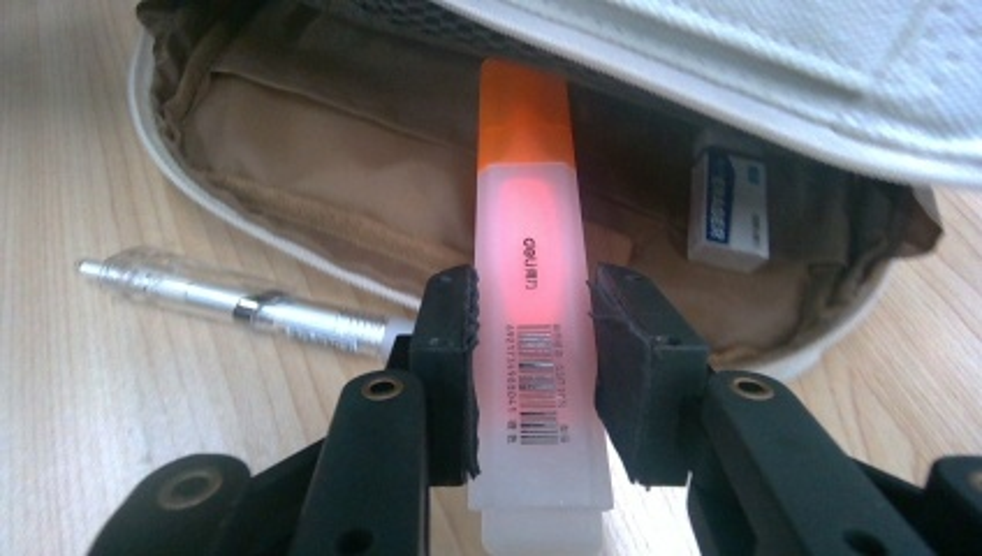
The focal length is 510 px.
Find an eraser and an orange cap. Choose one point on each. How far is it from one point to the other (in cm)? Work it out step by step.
Eraser: pixel (728, 207), depth ≈ 13.5 cm
Orange cap: pixel (526, 110), depth ≈ 10.6 cm
Gap across the image ≈ 5.9 cm
Depth gap = 13.5 − 10.6 = 2.9 cm
Straight-line distance = √(gap across the image² + depth gap²) = √(5.9² + 2.9²) = 6.6 cm
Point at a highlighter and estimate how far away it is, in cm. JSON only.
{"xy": [526, 288], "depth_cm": 8.5}
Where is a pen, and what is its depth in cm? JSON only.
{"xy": [235, 304], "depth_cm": 14.4}
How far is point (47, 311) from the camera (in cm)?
14.5
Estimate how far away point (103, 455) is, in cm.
12.9
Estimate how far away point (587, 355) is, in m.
0.080
